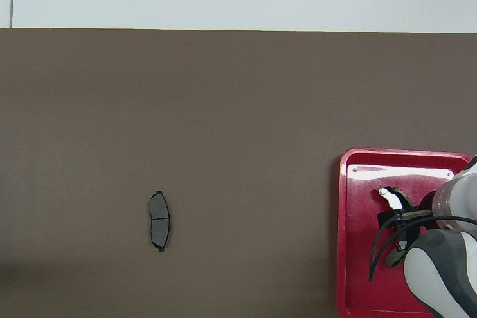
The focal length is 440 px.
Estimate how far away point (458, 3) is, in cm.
91.2
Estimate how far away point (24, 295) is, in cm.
84.1
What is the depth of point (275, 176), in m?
0.87
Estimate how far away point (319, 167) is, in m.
0.87
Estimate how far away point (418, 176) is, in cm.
85.7
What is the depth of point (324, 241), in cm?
85.0
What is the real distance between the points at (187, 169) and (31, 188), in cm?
30.8
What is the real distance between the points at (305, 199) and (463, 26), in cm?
49.4
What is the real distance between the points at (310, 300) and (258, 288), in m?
0.10
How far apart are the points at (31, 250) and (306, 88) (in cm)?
62.8
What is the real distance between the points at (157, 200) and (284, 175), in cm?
25.6
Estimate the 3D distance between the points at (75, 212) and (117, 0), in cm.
44.8
